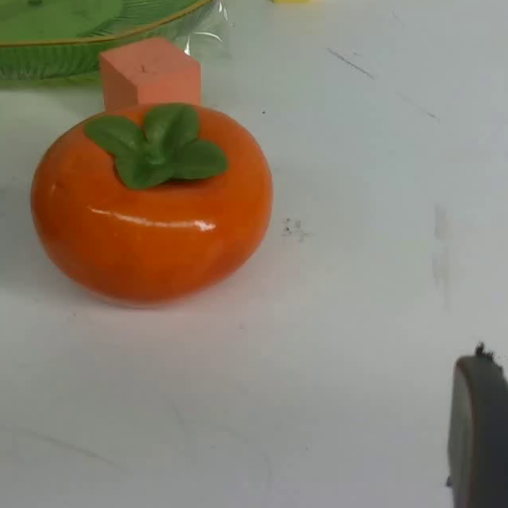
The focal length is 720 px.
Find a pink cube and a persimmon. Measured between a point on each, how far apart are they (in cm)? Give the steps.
Pink cube: at (149, 71), depth ≈ 33.9 cm
Persimmon: at (152, 177), depth ≈ 24.8 cm
Offset across the image ≈ 5.9 cm
Depth offset = 33.9 - 24.8 = 9.1 cm
Total distance = √(offset across the image² + depth offset²) = √(5.9² + 9.1²) = 10.8 cm
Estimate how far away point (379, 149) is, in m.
0.37
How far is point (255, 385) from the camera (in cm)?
25.8
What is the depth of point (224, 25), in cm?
44.8
